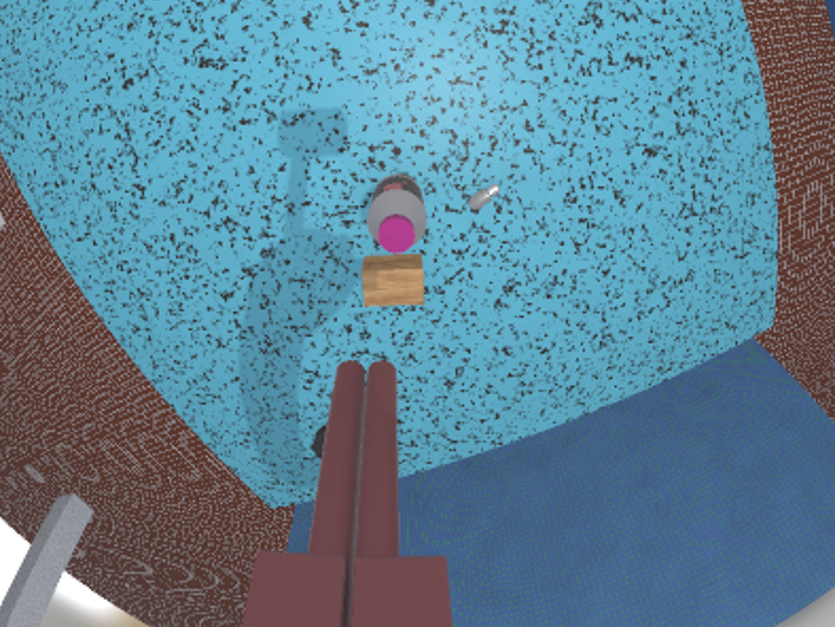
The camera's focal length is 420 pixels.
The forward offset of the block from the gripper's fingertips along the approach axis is two hundred eighty millimetres.
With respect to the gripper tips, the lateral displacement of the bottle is fifteen millimetres right.
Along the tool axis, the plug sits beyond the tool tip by three hundred nine millimetres.
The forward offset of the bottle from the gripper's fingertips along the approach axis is two hundred eleven millimetres.
